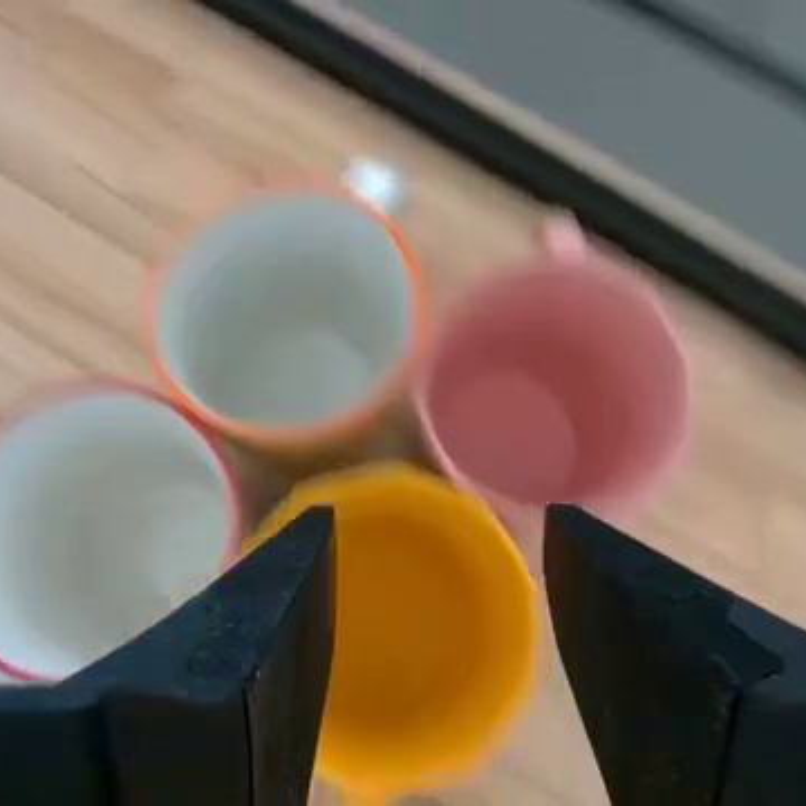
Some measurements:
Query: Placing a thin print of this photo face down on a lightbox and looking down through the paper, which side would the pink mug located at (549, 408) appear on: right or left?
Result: left
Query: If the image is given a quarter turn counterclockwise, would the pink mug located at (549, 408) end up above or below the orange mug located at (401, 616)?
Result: above
